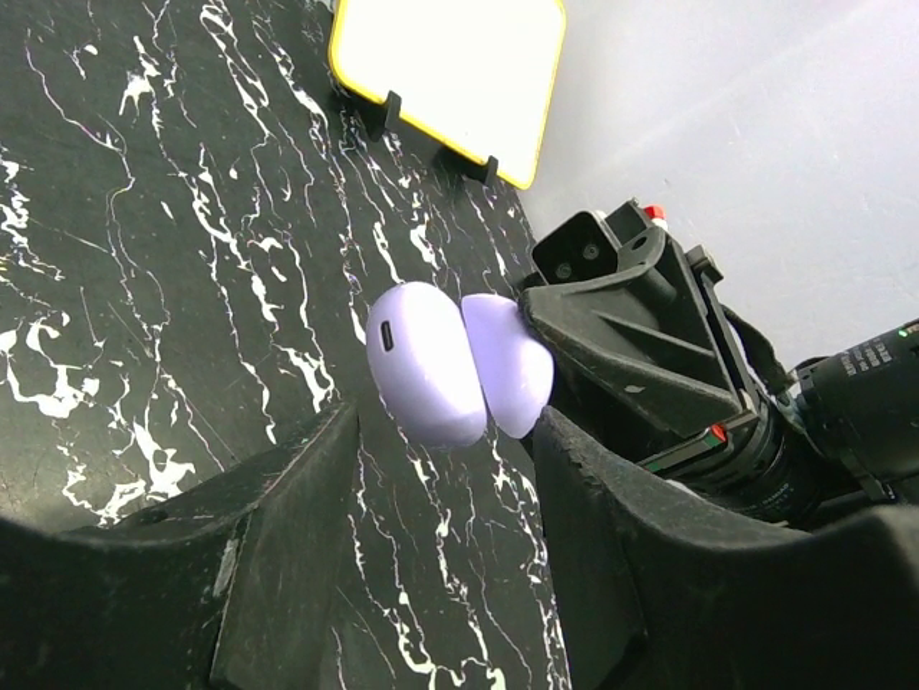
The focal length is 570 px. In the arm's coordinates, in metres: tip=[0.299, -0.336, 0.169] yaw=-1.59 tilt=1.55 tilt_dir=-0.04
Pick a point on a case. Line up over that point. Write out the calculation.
Case: at (428, 364)
Spot straight below the gripper: (442, 420)
Gap right in the picture: about -0.014 m
Gap up in the picture: about 0.006 m
Picture right, in the arm's axes = (cos(yaw), sin(yaw)) = (cos(-1.59), sin(-1.59)) = (-0.019, -1.000)
Picture up, in the arm's axes = (-sin(yaw), cos(yaw)) = (1.000, -0.019)
Move = gap right * picture right + gap up * picture up = -0.014 * (-0.019, -1.000) + 0.006 * (1.000, -0.019) = (0.006, 0.014) m
Goal = tip + move = (0.299, -0.336) + (0.006, 0.014) = (0.305, -0.322) m
Distance to move = sqrt(0.006^2 + 0.014^2) = 0.015 m
Already lined up (within 0.02 m)? 0.015 < 0.02, so yes
